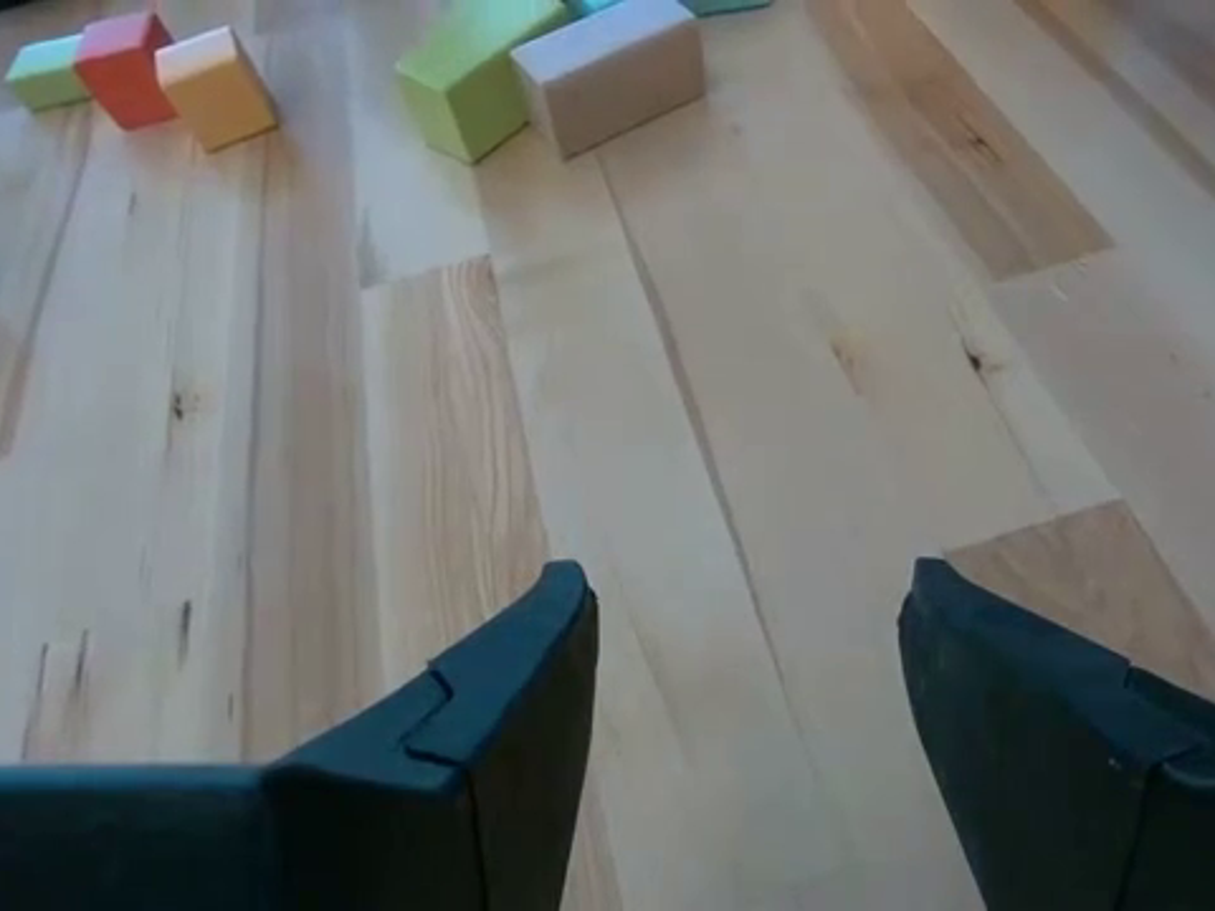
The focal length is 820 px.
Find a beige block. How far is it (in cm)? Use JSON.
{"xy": [211, 79], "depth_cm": 30.6}
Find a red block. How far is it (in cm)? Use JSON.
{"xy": [120, 41], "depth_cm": 32.1}
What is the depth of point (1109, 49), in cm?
28.7
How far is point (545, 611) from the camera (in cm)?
8.9
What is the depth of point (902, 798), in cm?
16.1
